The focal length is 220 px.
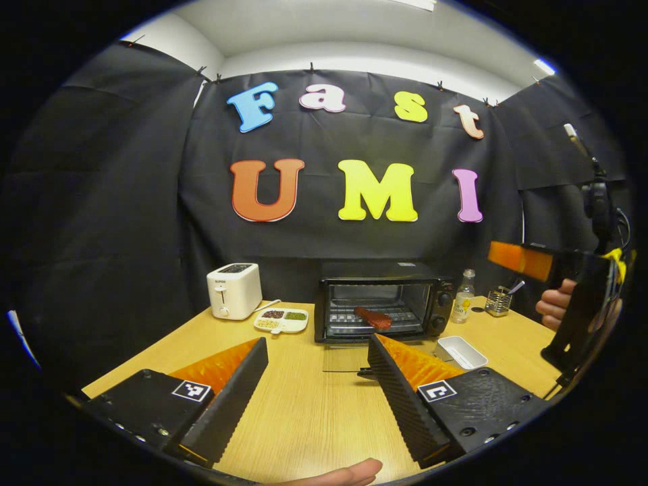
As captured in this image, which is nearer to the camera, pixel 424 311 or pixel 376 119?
pixel 424 311

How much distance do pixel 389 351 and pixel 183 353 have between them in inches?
19.27

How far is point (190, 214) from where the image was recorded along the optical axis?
0.769 m

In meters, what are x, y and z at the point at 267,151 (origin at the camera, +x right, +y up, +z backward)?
(-0.238, 0.444, -0.824)

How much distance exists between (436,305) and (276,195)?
0.702 metres

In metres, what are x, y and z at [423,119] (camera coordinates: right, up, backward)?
(0.515, 0.728, -0.856)

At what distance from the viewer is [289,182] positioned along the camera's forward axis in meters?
0.820

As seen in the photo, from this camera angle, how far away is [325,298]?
1.500 ft

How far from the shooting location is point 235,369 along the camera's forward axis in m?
0.087

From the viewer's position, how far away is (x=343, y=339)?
464 mm

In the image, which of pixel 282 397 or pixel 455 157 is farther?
pixel 455 157

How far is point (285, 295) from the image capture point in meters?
0.826

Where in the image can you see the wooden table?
(310, 418)

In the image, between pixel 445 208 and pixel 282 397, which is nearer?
pixel 282 397

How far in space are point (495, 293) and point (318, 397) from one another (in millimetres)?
649

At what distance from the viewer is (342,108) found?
83.6 cm

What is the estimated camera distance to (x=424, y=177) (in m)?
0.850

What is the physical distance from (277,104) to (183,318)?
1193 millimetres
